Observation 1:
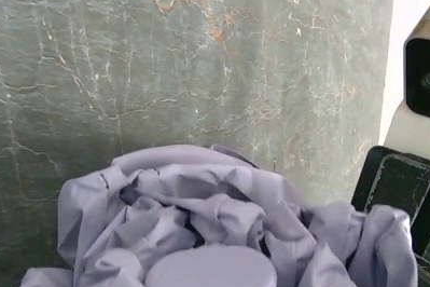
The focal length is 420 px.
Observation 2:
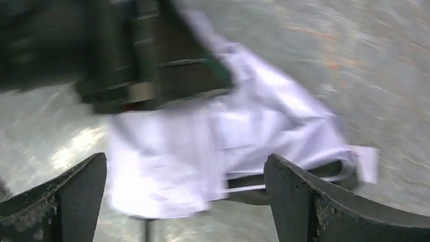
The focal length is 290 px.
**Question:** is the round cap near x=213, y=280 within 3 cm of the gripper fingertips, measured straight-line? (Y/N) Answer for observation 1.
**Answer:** N

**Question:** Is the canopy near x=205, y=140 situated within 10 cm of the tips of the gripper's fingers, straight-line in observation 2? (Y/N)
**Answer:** Y

